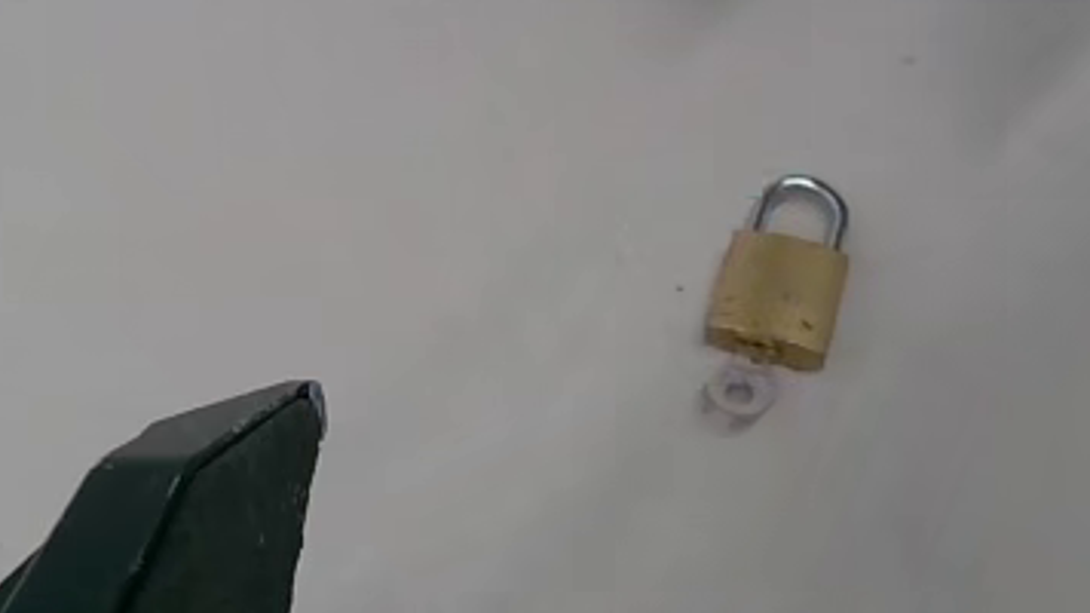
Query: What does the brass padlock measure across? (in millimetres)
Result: 22mm.
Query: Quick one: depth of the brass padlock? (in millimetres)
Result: 222mm.
